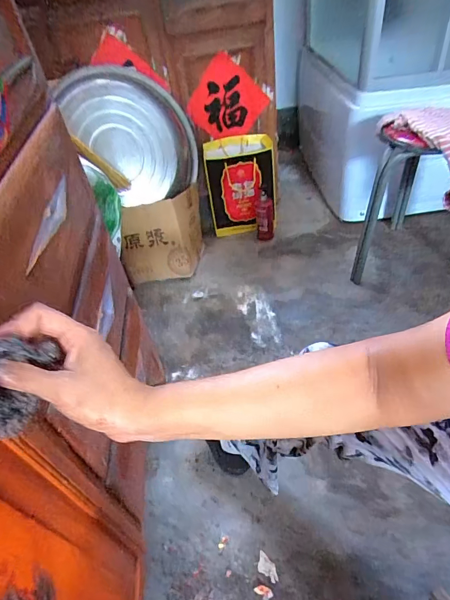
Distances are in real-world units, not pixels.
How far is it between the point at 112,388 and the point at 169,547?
0.64 m

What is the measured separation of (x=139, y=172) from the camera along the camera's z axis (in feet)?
4.17

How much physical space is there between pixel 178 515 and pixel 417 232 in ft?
4.02

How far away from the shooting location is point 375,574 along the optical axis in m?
0.66

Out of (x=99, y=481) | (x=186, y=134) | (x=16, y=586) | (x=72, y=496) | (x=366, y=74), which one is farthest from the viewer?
(x=366, y=74)

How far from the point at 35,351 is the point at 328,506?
713 millimetres

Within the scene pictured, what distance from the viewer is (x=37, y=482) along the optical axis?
14.35 inches

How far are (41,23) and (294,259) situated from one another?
984 millimetres

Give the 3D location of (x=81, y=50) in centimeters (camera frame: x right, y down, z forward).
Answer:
(-41.1, -71.0, 123.0)

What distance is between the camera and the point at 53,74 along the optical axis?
1.31 metres

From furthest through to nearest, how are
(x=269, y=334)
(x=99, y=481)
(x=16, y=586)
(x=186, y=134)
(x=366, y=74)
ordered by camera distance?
1. (x=366, y=74)
2. (x=186, y=134)
3. (x=269, y=334)
4. (x=99, y=481)
5. (x=16, y=586)

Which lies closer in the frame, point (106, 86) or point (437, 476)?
point (437, 476)

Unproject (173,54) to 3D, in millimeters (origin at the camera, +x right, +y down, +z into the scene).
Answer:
(-152, -726, 1264)

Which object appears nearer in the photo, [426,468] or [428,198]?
[426,468]

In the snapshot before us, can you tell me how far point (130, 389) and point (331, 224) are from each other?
1375mm

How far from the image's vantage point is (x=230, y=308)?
1.27 meters

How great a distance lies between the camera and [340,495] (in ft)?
2.55

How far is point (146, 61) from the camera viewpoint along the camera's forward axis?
51.26 inches

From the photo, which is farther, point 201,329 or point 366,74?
point 366,74

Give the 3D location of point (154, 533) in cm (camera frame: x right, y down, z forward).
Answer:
(-15.5, 51.8, 78.9)

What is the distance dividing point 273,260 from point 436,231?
0.60m

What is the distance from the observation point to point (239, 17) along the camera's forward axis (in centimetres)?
117.7

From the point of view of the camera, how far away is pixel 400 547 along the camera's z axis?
27.06 inches
